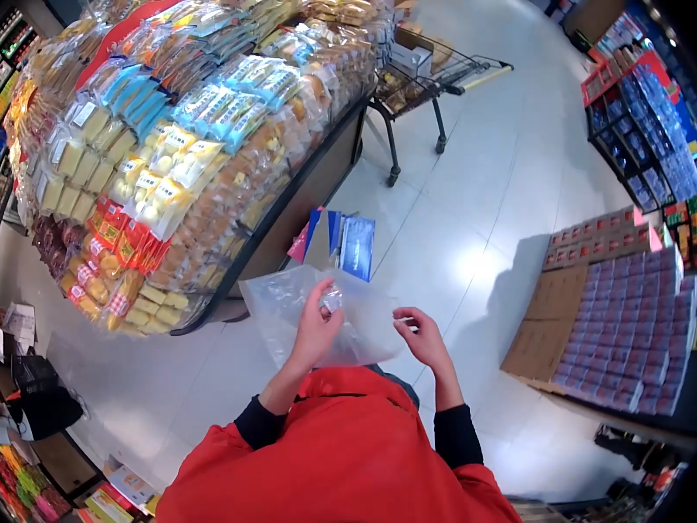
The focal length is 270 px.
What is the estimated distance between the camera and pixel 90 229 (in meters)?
0.45

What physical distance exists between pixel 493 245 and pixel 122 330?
6.744ft

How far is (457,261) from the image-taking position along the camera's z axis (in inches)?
67.48

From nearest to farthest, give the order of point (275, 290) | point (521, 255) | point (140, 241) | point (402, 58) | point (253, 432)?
point (253, 432) → point (140, 241) → point (275, 290) → point (402, 58) → point (521, 255)

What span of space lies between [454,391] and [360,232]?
855 mm

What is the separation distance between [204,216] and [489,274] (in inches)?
68.74

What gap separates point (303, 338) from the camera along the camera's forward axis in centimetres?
41.2

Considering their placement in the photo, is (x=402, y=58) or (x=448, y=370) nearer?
(x=448, y=370)

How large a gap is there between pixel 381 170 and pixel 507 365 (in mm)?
1541

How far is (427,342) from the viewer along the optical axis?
0.49 metres

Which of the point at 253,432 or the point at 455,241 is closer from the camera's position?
the point at 253,432

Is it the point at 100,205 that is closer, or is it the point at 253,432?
the point at 253,432

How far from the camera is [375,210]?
168.0cm

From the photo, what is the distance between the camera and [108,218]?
1.492ft

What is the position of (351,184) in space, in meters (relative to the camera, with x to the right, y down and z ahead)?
(0.020, -0.489, 1.666)

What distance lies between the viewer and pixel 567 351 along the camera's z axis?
3.532ft

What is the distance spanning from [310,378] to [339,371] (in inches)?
2.86

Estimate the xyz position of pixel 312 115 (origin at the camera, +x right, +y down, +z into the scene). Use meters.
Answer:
(-0.098, -0.416, 0.680)

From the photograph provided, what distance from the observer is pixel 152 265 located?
49.9 centimetres

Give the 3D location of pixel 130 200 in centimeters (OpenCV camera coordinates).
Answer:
(-49.5, -14.0, 45.3)

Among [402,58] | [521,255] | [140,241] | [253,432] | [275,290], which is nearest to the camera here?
[253,432]

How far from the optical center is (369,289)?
165.1 centimetres

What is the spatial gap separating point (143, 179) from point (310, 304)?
0.48m
